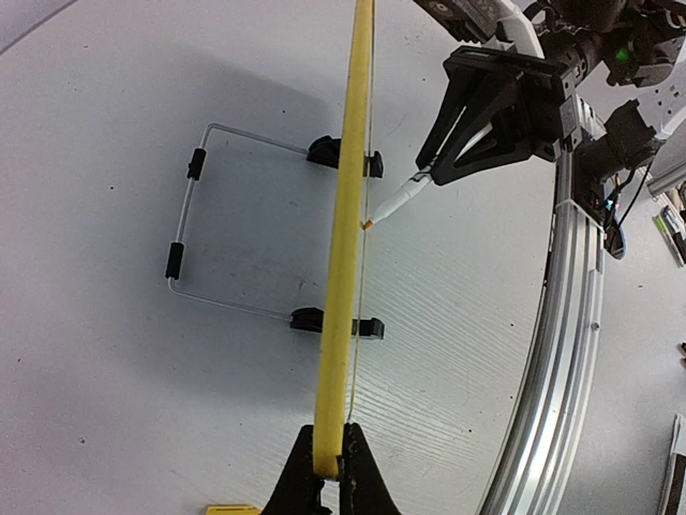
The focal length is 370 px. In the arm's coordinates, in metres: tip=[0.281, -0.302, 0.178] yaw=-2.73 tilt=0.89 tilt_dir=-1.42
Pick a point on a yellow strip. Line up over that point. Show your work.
Yellow strip: at (329, 413)
Going straight down, the gripper lands at: (261, 411)
Error right in the image ≈ -0.013 m (as if seen from straight overhead; perspective puts the point's pixel right of the landing spot)
Error up in the image ≈ 0.008 m
Image right, in the arm's axes = (cos(yaw), sin(yaw)) = (cos(-2.73), sin(-2.73)) = (-0.916, -0.400)
Image up, in the arm's axes = (-sin(yaw), cos(yaw)) = (0.400, -0.916)
Move = error right × image right + error up × image up = -0.013 × (-0.916, -0.400) + 0.008 × (0.400, -0.916) = (0.015, -0.002) m
New position = tip + move = (0.281, -0.302) + (0.015, -0.002) = (0.296, -0.304) m
Distance to move = √(0.015² + (-0.002)²) = 0.015 m
Already lined up (within 0.02 m)? 0.015 < 0.02, so yes
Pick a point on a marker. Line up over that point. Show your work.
Marker: at (422, 177)
Going straight down, the gripper lands at: (261, 411)
Error right in the image ≈ 0.077 m
Error up in the image ≈ 0.142 m
Image right, in the arm's axes = (cos(yaw), sin(yaw)) = (cos(-2.73), sin(-2.73)) = (-0.916, -0.400)
Image up, in the arm's axes = (-sin(yaw), cos(yaw)) = (0.400, -0.916)
Move = error right × image right + error up × image up = 0.077 × (-0.916, -0.400) + 0.142 × (0.400, -0.916) = (-0.014, -0.161) m
New position = tip + move = (0.281, -0.302) + (-0.014, -0.161) = (0.267, -0.463) m
Distance to move = √((-0.014)² + (-0.161)²) = 0.162 m
Already lined up (within 0.02 m)? 0.162 ≥ 0.02, so no
